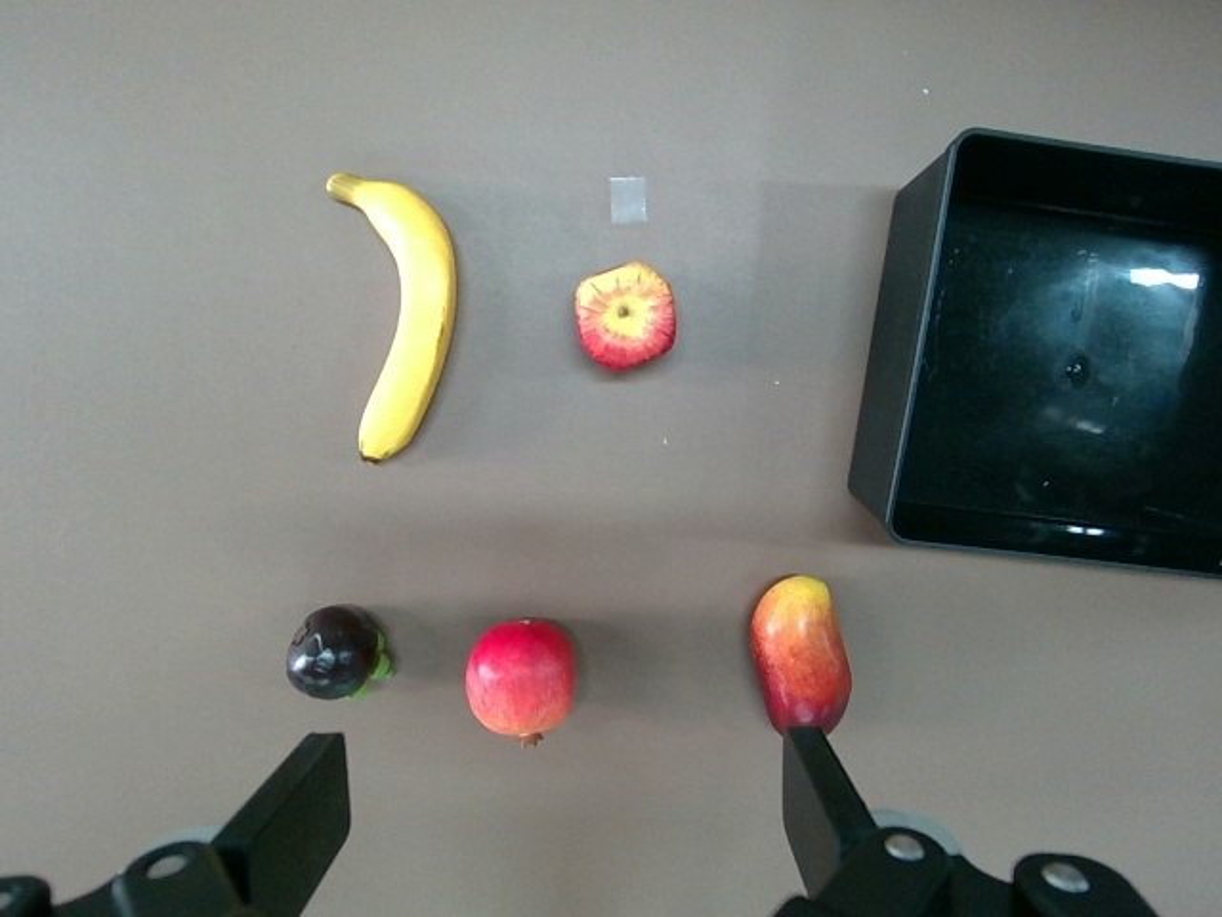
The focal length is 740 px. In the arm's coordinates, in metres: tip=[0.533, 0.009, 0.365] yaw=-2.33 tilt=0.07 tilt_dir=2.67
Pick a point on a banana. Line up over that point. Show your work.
Banana: pixel (401, 214)
Spot straight below the gripper: (592, 472)
Offset right in the picture ~ -0.116 m
Offset up in the picture ~ 0.175 m
Picture right, in the arm's axes = (cos(yaw), sin(yaw)) = (cos(-2.33), sin(-2.33)) = (-0.688, -0.725)
Picture up, in the arm's axes = (-sin(yaw), cos(yaw)) = (0.725, -0.688)
Move = offset right * picture right + offset up * picture up = -0.116 * (-0.688, -0.725) + 0.175 * (0.725, -0.688) = (0.207, -0.036) m
Goal = tip + move = (0.533, 0.009) + (0.207, -0.036) = (0.740, -0.027) m
Distance to move = sqrt(0.207**2 + (-0.036)**2) = 0.210 m
Lined up to begin with (within 0.02 m)? 0.210 >= 0.02, so no
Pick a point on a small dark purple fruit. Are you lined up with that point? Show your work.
Small dark purple fruit: pixel (337, 650)
Spot straight below the gripper: (592, 472)
Offset right in the picture ~ -0.173 m
Offset up in the picture ~ -0.109 m
Picture right, in the arm's axes = (cos(yaw), sin(yaw)) = (cos(-2.33), sin(-2.33)) = (-0.688, -0.725)
Picture up, in the arm's axes = (-sin(yaw), cos(yaw)) = (0.725, -0.688)
Move = offset right * picture right + offset up * picture up = -0.173 * (-0.688, -0.725) + (-0.109) * (0.725, -0.688) = (0.040, 0.200) m
Goal = tip + move = (0.533, 0.009) + (0.040, 0.200) = (0.573, 0.209) m
Distance to move = sqrt(0.040**2 + 0.200**2) = 0.204 m
Lined up (within 0.02 m)? 0.204 >= 0.02, so no
